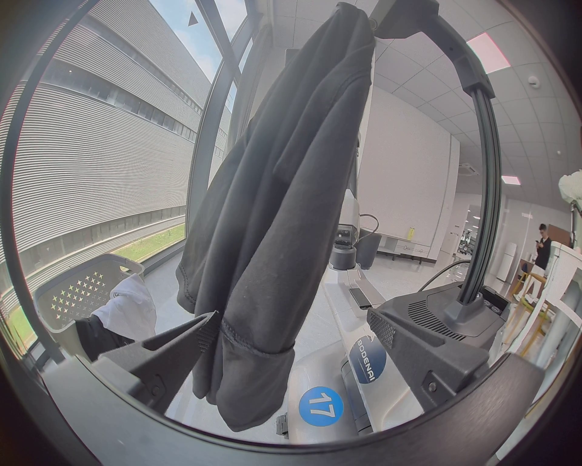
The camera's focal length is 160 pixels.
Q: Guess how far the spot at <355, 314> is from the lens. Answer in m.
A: 0.301 metres
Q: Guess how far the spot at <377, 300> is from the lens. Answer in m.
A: 0.340 metres
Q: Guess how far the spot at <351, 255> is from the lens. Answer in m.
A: 0.422 metres
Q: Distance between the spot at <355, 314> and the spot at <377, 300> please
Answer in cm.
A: 8.4 centimetres
